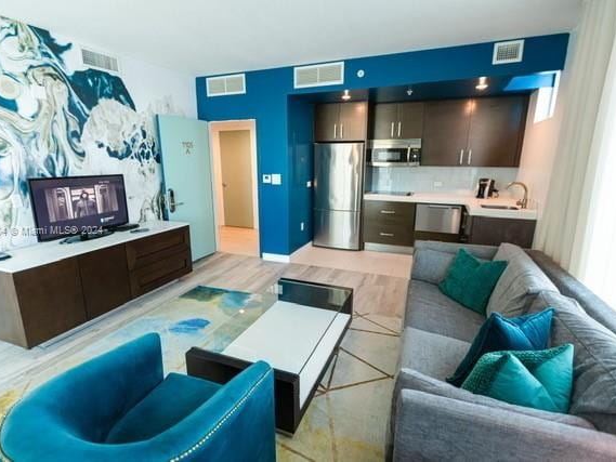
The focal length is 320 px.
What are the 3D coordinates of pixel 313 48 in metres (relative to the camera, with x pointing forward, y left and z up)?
(3.31, -0.05, 1.91)

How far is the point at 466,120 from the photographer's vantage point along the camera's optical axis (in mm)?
4455

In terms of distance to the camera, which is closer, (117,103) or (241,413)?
(241,413)

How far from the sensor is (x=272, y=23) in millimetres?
2685

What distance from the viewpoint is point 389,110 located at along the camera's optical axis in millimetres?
4745

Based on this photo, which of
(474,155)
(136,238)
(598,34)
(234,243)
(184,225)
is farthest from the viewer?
(234,243)

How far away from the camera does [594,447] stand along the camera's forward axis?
2.86 ft

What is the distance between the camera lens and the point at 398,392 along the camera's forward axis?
3.83ft

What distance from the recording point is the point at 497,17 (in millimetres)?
2677

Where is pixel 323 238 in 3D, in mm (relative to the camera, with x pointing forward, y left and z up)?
(5321, -246, -128)

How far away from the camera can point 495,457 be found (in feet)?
3.11

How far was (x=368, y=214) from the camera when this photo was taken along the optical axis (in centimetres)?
495

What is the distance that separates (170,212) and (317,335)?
110 inches

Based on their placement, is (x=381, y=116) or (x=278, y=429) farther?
(x=381, y=116)

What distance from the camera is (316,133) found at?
501cm

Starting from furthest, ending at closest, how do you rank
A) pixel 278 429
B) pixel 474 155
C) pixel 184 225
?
pixel 474 155 > pixel 184 225 > pixel 278 429

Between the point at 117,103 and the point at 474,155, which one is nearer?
the point at 117,103

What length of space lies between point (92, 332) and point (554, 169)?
397 centimetres

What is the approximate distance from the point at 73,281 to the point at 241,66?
306 centimetres

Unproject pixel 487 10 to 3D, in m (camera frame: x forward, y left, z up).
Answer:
(2.54, -1.41, 1.74)

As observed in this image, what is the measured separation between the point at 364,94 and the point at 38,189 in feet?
11.9

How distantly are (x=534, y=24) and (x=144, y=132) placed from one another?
13.3 feet

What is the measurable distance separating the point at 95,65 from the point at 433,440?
4.06 metres
